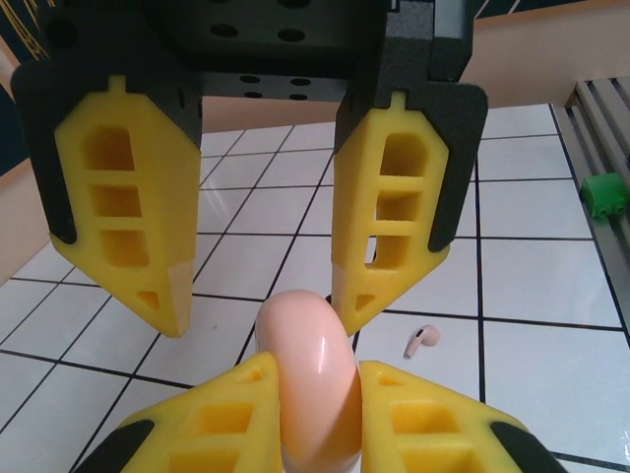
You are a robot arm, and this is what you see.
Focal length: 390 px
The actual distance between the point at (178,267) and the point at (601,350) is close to 31.2 centimetres.
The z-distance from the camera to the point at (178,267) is 10.4 centimetres.
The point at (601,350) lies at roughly 28.0 centimetres from the camera.
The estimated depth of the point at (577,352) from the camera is 28.3 centimetres.
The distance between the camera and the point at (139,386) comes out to 35.0 centimetres.
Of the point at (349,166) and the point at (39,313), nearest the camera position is the point at (349,166).
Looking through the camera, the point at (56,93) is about 7.7 centimetres away.
